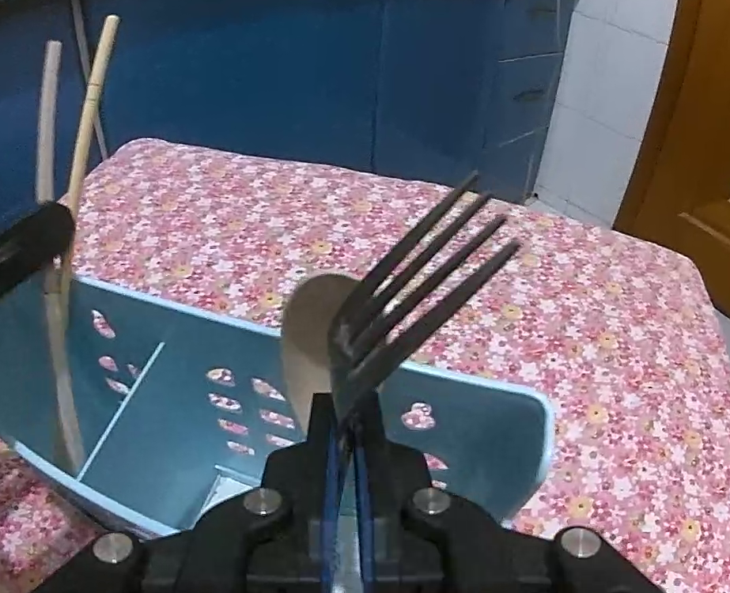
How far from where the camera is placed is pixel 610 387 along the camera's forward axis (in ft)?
0.870

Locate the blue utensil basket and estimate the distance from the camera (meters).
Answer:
(531, 447), 0.127 meters

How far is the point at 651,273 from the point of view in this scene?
1.150 ft

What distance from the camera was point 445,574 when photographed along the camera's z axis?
6.8 centimetres

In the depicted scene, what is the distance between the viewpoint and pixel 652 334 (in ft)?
0.975

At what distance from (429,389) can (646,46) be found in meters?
1.352

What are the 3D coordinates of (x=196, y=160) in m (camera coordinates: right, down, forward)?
(-0.161, -0.131, 0.434)

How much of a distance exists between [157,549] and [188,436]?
119mm

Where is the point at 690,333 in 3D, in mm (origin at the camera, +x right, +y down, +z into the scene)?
(243, 28, 302)

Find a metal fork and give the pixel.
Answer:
[420,281]

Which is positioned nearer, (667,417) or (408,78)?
(667,417)

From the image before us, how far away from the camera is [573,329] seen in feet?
0.981

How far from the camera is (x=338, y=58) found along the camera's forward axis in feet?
2.277

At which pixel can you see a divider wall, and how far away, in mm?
[119, 416], 140 mm

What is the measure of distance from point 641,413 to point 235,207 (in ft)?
1.082

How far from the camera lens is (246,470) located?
0.213m

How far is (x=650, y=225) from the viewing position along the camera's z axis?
1.249 metres

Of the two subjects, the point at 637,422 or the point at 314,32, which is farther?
the point at 314,32

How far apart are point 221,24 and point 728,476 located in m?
0.680

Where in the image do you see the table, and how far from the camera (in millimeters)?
(618, 305), 319 millimeters

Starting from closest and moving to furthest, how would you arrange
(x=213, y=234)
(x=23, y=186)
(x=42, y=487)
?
(x=42, y=487), (x=213, y=234), (x=23, y=186)
